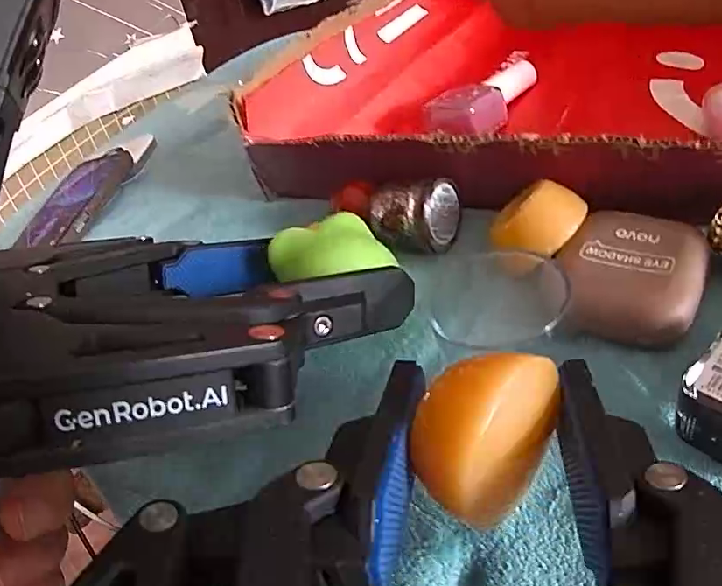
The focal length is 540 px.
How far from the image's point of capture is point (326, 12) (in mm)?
1260

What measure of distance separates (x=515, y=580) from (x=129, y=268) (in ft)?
0.470

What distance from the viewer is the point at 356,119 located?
292mm

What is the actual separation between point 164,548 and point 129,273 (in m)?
0.116

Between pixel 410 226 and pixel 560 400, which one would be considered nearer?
pixel 560 400

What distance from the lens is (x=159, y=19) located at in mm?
840

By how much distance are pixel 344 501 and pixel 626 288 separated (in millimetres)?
105

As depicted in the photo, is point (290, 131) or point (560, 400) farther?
point (290, 131)

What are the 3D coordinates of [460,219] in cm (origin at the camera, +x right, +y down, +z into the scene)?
(4.1, -3.0, 21.7)

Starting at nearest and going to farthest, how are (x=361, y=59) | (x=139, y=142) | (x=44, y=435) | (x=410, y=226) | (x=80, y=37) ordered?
1. (x=44, y=435)
2. (x=410, y=226)
3. (x=361, y=59)
4. (x=139, y=142)
5. (x=80, y=37)

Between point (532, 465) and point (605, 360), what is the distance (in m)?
0.061

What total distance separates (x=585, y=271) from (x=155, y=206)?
0.288 meters

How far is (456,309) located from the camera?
16.5cm

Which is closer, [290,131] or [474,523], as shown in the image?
[474,523]

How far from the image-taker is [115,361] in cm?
8.6

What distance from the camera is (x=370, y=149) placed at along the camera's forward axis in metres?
0.214

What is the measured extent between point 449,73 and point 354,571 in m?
0.332

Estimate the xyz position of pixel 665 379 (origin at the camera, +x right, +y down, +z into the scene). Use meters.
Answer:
(0.083, 0.026, 0.130)

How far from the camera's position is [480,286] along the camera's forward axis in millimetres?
166

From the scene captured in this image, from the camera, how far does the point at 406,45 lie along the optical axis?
1.138 ft

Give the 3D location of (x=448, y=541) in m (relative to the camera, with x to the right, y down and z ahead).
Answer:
(0.018, 0.061, 0.120)

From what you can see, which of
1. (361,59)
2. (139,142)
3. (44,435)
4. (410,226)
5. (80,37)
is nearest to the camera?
(44,435)

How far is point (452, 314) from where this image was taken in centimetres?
16.5
